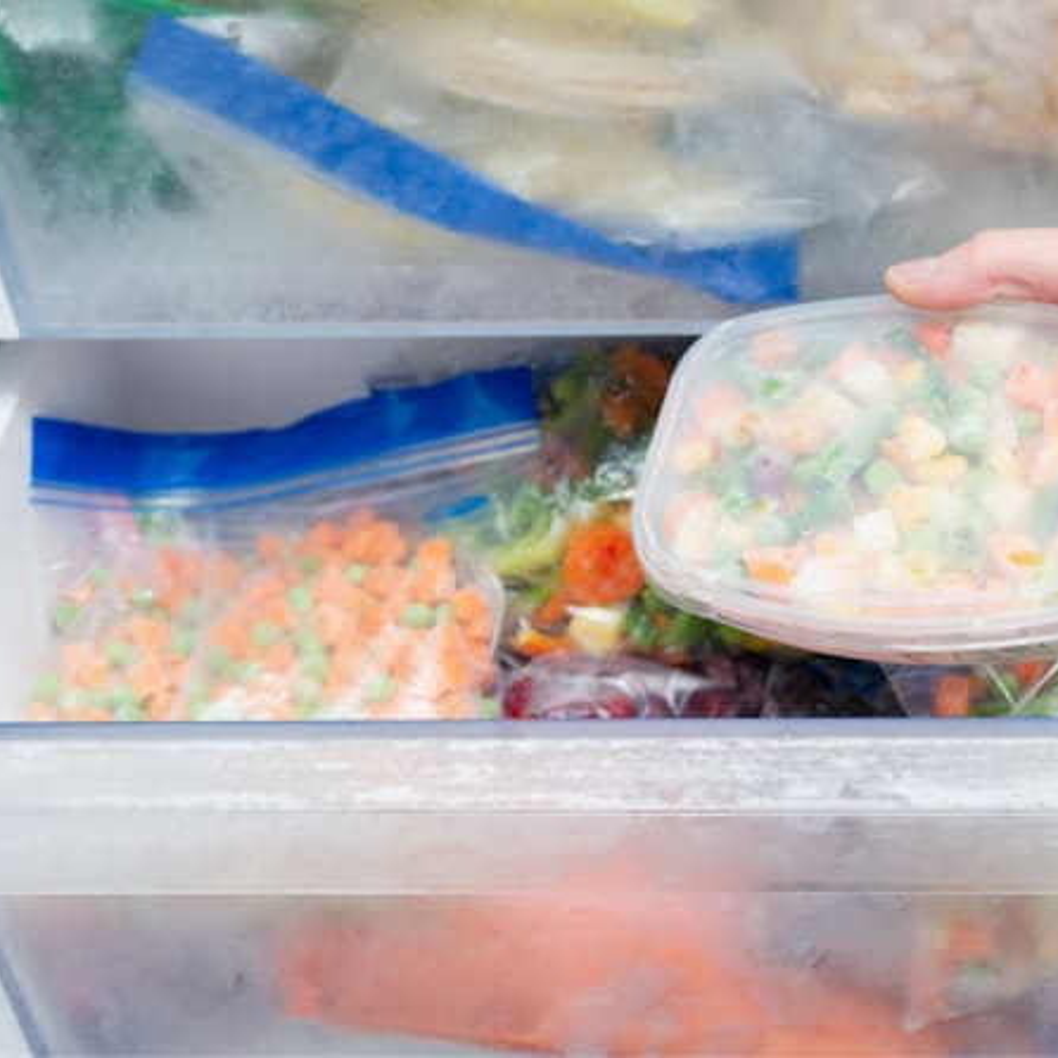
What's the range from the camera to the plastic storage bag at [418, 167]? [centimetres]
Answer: 71.0 cm.
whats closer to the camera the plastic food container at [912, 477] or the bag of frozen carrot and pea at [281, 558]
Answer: The plastic food container.
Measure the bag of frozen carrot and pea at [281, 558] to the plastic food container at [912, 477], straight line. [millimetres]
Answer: 240 mm.
